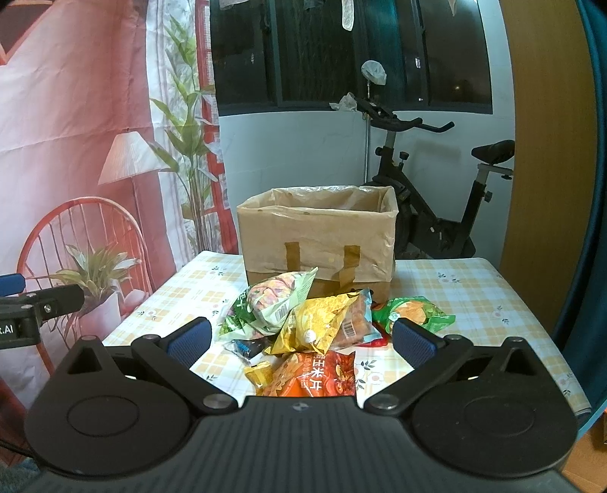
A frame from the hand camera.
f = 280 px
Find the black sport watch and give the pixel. No black sport watch visible.
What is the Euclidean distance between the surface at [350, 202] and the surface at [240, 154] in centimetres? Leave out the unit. 92.3
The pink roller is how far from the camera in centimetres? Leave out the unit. No pink roller in this image.
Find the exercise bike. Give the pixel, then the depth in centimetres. [435, 234], 136.0 cm
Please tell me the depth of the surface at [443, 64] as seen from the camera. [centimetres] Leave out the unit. 131.3
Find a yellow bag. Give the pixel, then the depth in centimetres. [315, 326], 38.7 cm
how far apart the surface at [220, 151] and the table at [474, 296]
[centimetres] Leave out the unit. 100.0
